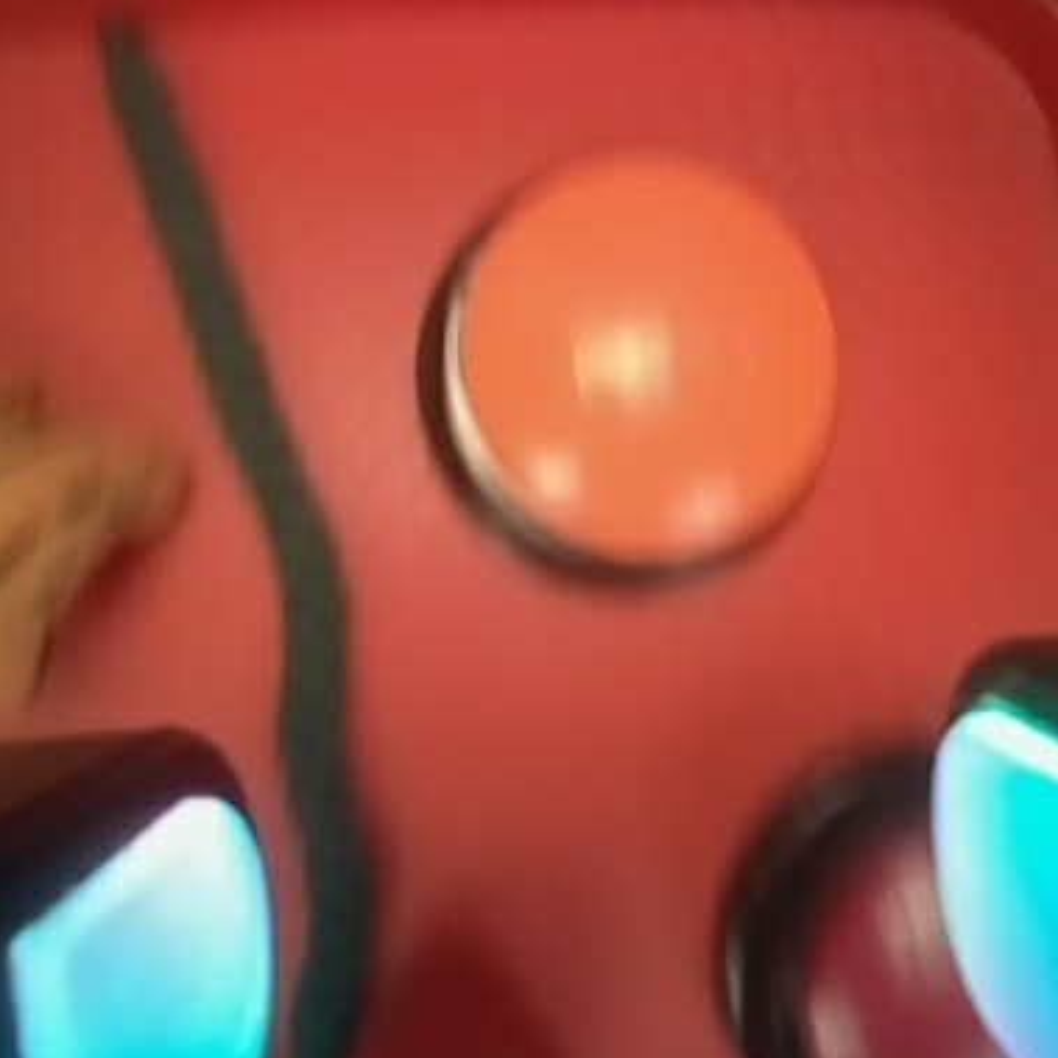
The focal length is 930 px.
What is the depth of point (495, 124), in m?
0.199
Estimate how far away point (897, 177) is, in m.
0.214
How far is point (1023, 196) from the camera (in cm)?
21.9
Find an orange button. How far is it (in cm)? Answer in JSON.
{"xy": [637, 339], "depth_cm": 16.4}
